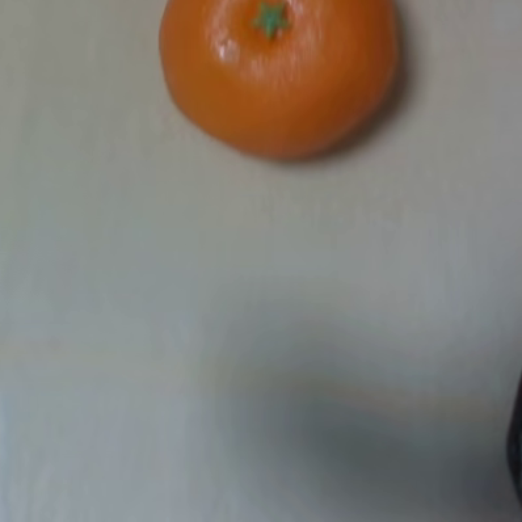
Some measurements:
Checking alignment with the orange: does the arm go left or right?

Right for the orange.

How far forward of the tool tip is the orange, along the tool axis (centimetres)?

13.7 cm from the fingertips.

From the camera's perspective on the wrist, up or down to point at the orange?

Head up to aim at the orange.

